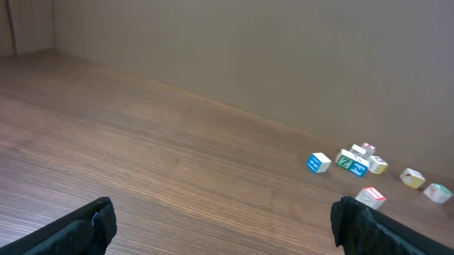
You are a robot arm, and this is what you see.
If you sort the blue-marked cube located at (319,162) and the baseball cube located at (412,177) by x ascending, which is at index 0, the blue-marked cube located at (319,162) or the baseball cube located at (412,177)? the blue-marked cube
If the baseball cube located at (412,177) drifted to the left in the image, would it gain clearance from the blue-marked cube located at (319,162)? no
